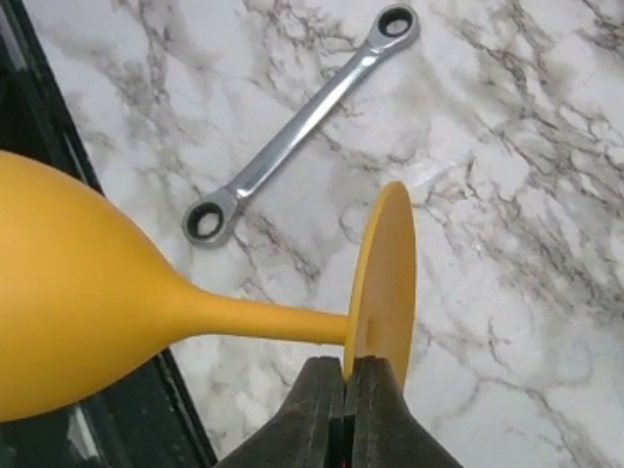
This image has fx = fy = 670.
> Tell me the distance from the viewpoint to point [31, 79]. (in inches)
23.9 inches
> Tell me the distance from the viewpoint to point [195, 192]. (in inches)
20.2 inches
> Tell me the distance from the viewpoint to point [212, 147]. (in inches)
20.6 inches
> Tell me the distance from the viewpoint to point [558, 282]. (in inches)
15.9 inches
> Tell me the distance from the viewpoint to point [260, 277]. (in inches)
18.6 inches
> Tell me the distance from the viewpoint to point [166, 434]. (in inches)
17.9 inches
